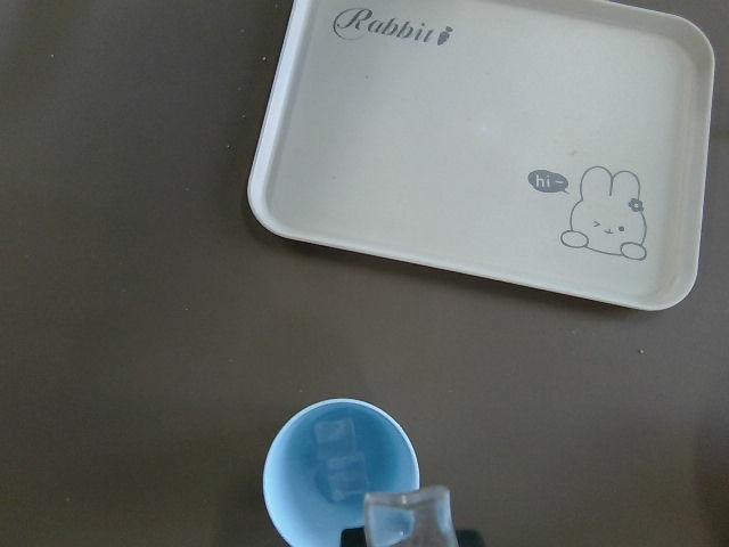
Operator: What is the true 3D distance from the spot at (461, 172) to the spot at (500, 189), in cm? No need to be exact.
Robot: That's roughly 3 cm.
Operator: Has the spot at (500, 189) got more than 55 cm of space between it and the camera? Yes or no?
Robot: no
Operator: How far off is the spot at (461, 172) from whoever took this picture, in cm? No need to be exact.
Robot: I'd estimate 37 cm.
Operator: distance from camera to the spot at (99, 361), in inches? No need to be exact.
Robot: 14 in.
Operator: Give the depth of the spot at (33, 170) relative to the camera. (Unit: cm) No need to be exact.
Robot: 37 cm, roughly.
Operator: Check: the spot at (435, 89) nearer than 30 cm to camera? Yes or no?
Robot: no
